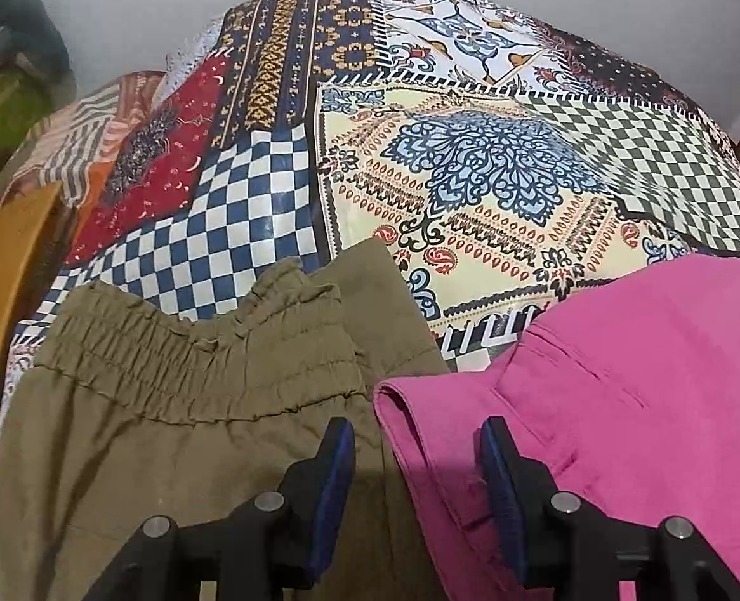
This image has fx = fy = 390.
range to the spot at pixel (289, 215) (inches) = 9
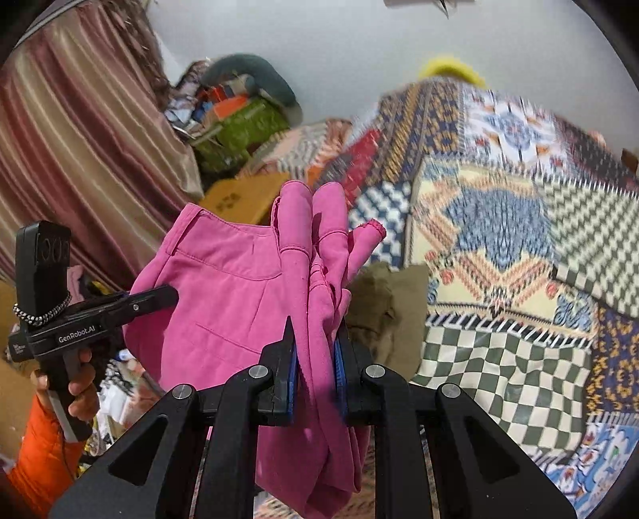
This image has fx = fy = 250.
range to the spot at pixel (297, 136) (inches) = 31
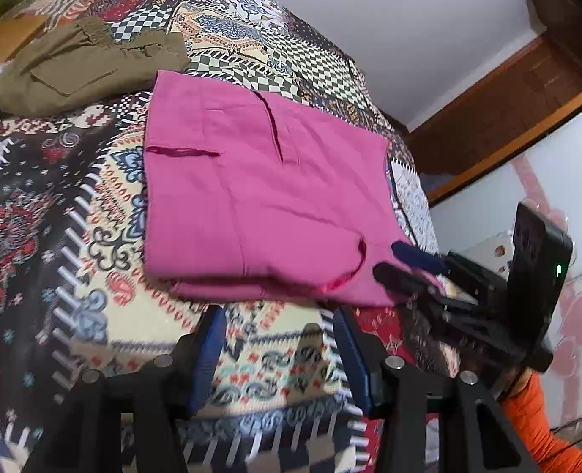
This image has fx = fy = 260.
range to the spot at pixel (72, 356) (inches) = 3
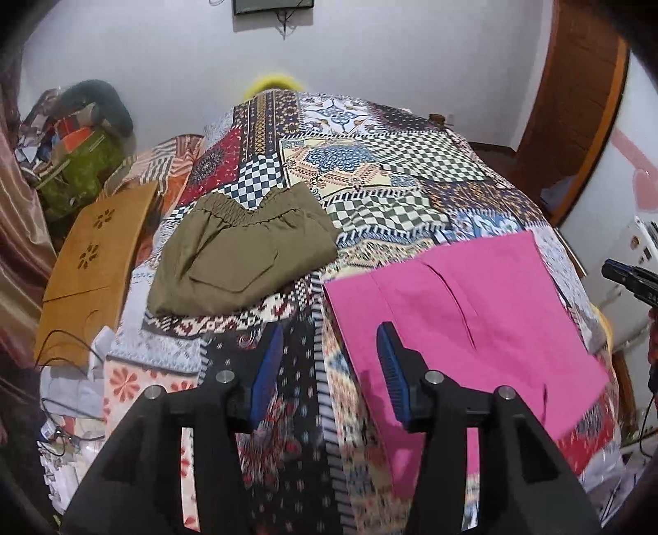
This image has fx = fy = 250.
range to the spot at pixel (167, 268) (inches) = 11
